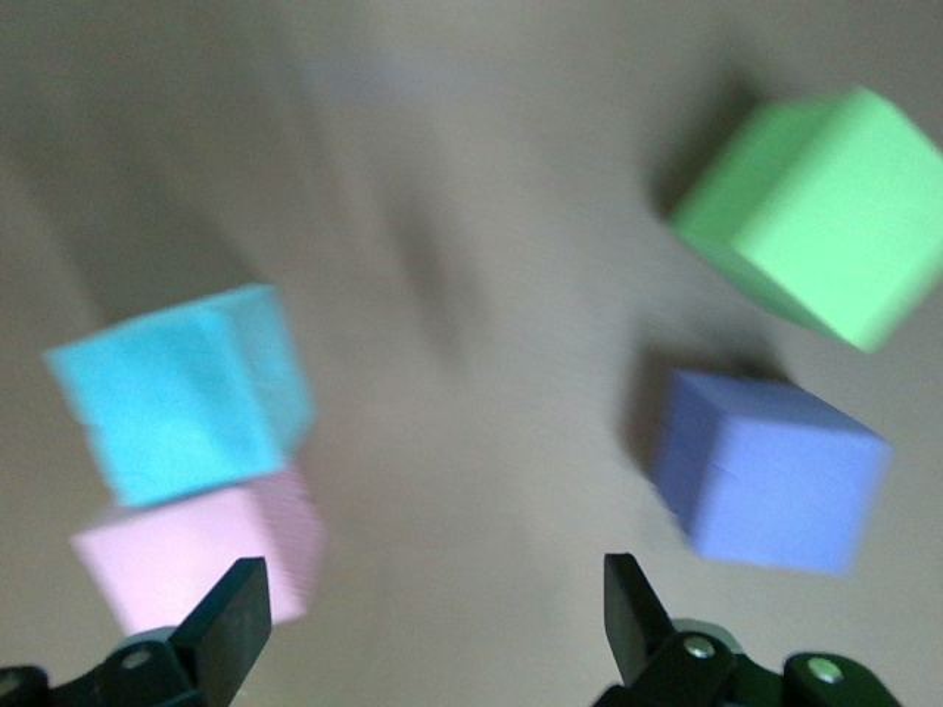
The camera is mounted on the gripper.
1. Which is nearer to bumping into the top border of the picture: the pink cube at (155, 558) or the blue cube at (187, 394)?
the blue cube
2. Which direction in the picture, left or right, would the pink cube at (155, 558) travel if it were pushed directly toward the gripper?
right
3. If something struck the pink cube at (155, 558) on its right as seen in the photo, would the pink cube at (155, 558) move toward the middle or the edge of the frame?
the edge
